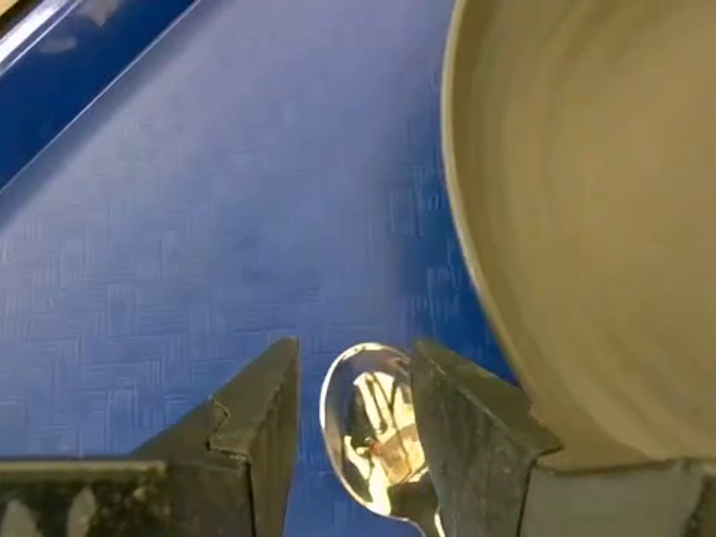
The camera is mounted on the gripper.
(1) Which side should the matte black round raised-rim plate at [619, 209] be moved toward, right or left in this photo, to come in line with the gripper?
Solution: left
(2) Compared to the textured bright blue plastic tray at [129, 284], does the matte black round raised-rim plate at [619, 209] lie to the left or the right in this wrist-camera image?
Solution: right
